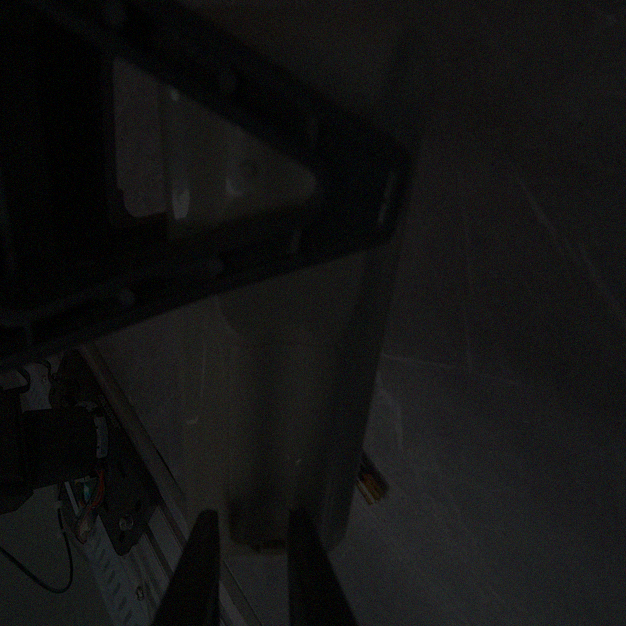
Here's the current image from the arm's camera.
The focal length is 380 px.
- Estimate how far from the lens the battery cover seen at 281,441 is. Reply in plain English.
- 3.5 inches, roughly.
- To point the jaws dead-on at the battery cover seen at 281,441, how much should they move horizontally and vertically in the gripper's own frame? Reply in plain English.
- The move is 0.2 inches to the right and 0.9 inches up.
